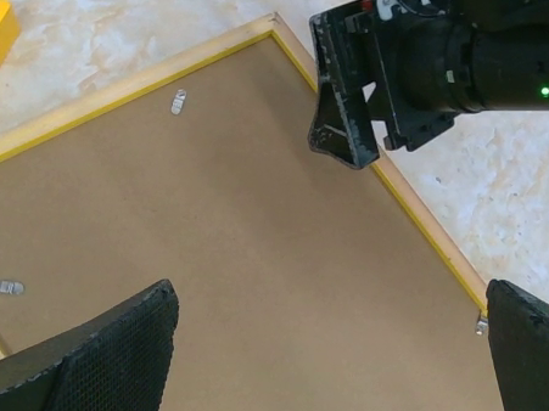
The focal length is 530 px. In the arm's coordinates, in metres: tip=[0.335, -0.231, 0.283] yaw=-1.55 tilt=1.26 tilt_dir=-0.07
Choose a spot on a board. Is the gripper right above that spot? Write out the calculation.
Board: pixel (332, 409)
Where the gripper would land: (237, 379)
Gap right in the image ≈ 0.072 m
Gap up in the image ≈ -0.019 m
Image right, in the arm's axes = (cos(yaw), sin(yaw)) = (cos(-1.55), sin(-1.55)) = (0.021, -1.000)
Image up, in the arm's axes = (-sin(yaw), cos(yaw)) = (1.000, 0.021)
Move = gap right × image right + gap up × image up = 0.072 × (0.021, -1.000) + (-0.019) × (1.000, 0.021) = (-0.017, -0.072) m
New position = tip + move = (0.335, -0.231) + (-0.017, -0.072) = (0.318, -0.303) m
Length of the move = √((-0.017)² + (-0.072)²) = 0.074 m
Lined up (within 0.02 m)? 0.074 ≥ 0.02, so no
